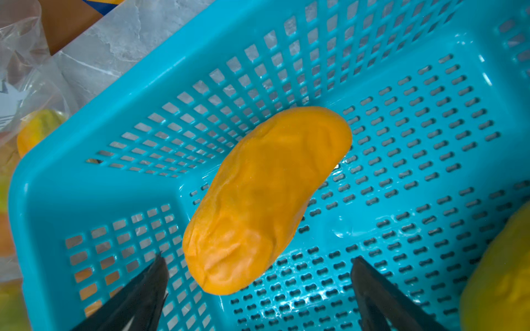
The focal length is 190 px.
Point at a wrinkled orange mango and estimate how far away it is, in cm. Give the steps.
Pixel: (266, 200)
Edges: (201, 287), (317, 106)
Span in pixels = sqrt((317 - 201)^2 + (287 - 106)^2) = 215 px
Real span: about 14.3 cm
Depth = focal length * real span / span in pixels = 190 * 14.3 / 215 = 12.6 cm
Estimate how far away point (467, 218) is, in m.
0.138
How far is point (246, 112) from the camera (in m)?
0.139
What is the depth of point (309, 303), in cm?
16.6
